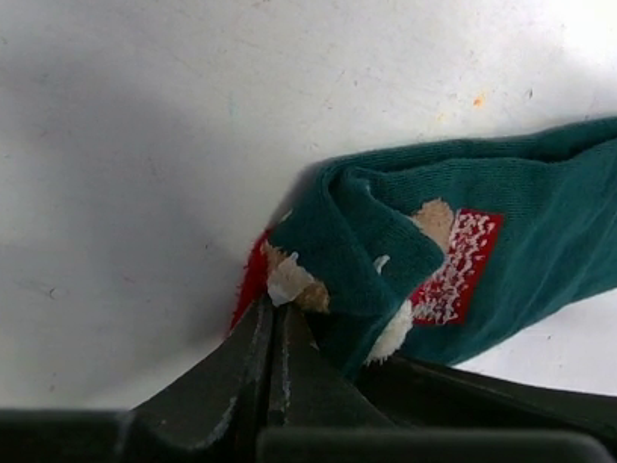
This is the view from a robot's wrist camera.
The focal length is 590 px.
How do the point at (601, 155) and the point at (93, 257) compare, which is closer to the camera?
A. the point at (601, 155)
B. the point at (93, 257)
B.
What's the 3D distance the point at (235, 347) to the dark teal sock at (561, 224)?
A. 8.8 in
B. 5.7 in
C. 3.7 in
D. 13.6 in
B.
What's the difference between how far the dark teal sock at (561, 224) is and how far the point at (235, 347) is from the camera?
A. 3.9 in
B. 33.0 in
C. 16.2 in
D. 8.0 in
A.
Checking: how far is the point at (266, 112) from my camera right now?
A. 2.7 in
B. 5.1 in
B.
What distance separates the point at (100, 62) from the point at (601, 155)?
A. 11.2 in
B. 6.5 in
B.
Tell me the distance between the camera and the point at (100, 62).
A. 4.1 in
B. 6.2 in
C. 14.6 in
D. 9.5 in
A.
